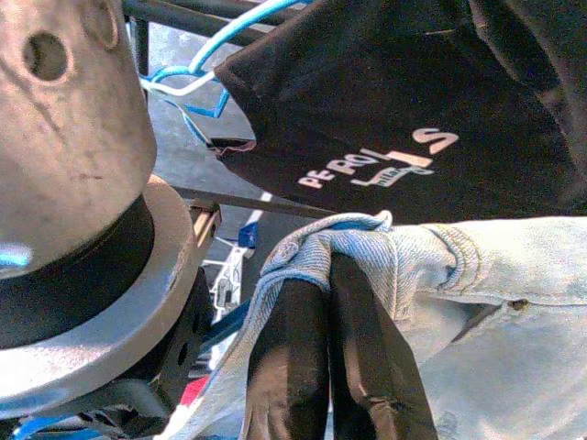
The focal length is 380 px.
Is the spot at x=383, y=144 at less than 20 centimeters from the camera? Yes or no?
No
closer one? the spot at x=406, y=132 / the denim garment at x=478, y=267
That's the denim garment at x=478, y=267.
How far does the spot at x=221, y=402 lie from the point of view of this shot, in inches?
The depth is 4.3 inches.
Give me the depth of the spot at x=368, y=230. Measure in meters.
Depth: 0.105 meters.
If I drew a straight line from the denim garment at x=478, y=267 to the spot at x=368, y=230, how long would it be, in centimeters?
My estimate is 3.3 centimeters.
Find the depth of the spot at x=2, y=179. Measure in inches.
3.0 inches, roughly.
